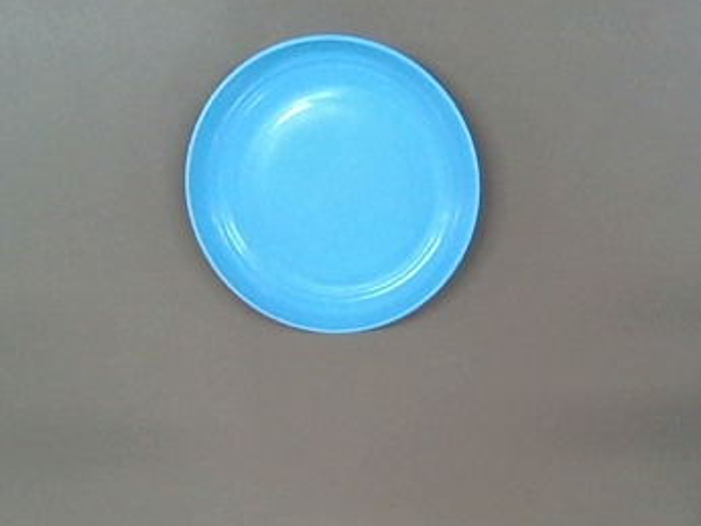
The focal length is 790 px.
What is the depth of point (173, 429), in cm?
60.6
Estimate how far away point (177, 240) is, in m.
0.57
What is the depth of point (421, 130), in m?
0.53
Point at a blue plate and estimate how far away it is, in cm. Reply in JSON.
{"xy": [334, 171], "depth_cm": 54.2}
